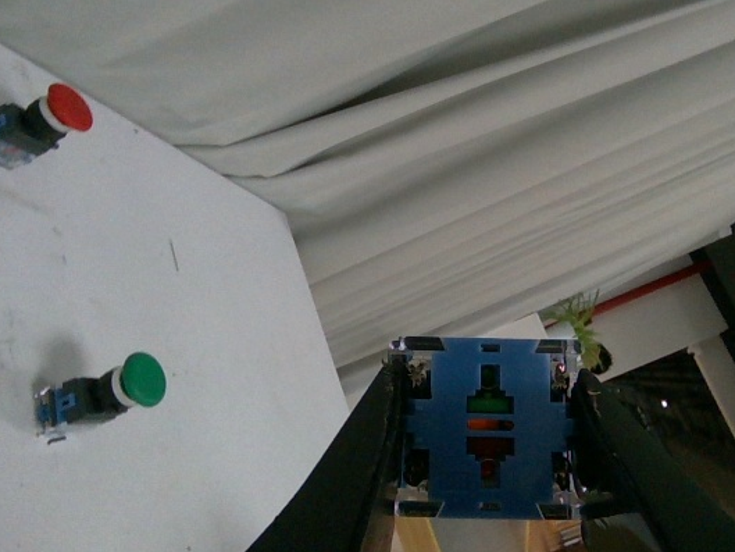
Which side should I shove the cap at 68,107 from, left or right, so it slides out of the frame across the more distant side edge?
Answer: Left
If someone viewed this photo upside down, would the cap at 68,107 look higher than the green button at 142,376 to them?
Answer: No
